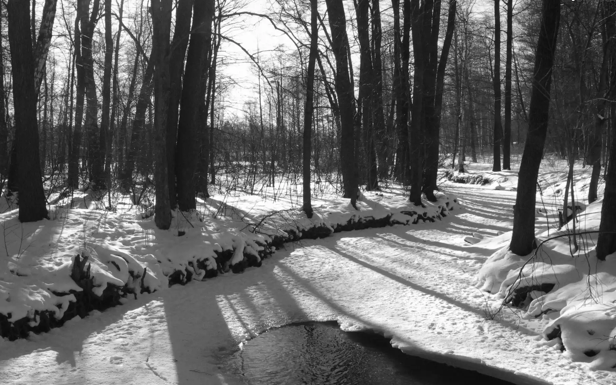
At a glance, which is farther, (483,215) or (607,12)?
(483,215)

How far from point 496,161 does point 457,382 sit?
2193cm

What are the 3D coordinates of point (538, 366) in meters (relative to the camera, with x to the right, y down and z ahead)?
(2.32, 1.75, 4.28)

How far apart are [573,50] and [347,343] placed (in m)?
5.63

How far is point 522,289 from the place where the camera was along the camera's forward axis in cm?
569

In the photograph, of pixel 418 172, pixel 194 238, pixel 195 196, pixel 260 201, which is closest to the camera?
pixel 194 238

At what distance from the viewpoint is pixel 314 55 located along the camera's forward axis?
972 centimetres

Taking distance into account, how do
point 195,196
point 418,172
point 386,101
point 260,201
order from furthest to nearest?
point 386,101 → point 418,172 → point 260,201 → point 195,196

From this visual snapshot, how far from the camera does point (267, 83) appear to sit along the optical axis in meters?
8.38

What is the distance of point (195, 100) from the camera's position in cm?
872

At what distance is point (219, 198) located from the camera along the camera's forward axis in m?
11.2

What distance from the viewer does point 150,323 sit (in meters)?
5.22

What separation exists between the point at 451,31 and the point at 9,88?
14.1m

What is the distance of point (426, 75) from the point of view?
14131mm

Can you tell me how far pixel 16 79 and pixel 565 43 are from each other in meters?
10.1

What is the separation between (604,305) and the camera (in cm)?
449

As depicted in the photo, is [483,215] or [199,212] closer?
[199,212]

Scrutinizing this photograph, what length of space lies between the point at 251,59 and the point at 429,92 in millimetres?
7801

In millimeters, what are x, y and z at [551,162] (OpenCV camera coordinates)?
(13006, -1602, 22741)

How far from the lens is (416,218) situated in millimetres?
12743

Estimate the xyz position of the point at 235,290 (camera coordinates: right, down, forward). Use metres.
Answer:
(-1.15, 1.54, 6.70)

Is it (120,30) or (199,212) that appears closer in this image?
(199,212)

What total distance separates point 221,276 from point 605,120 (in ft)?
24.4
